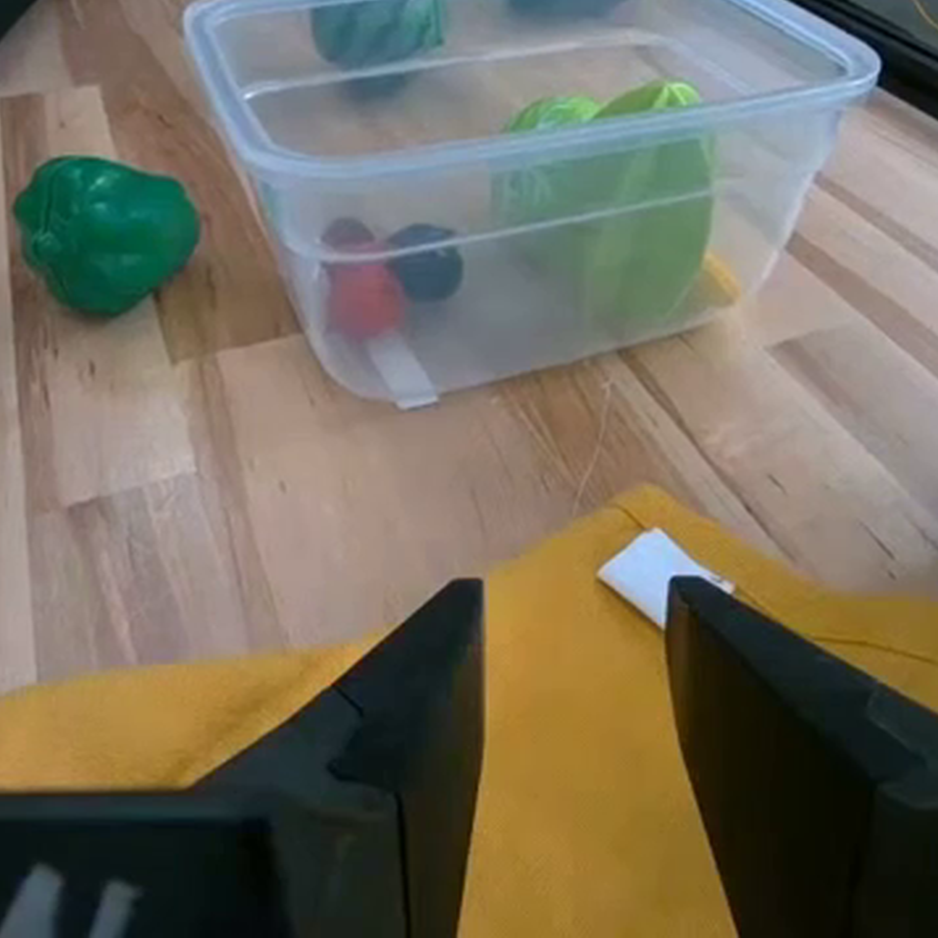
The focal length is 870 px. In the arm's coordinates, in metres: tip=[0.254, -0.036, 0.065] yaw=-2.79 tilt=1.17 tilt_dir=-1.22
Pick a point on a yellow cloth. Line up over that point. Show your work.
Yellow cloth: at (589, 855)
Where the gripper would land: (553, 856)
Gap right in the image ≈ 0.007 m
Gap up in the image ≈ 0.001 m
Image right, in the arm's axes = (cos(yaw), sin(yaw)) = (cos(-2.79), sin(-2.79)) = (-0.939, -0.344)
Image up, in the arm's axes = (-sin(yaw), cos(yaw)) = (0.344, -0.939)
Move = gap right · image right + gap up · image up = 0.007 · (-0.939, -0.344) + 0.001 · (0.344, -0.939) = (-0.006, -0.003) m
Target = tip + move = (0.254, -0.036) + (-0.006, -0.003) = (0.248, -0.039) m
Length of the move = √((-0.006)² + (-0.003)²) = 0.007 m
Already lined up (within 0.02 m)? 0.007 < 0.02, so yes
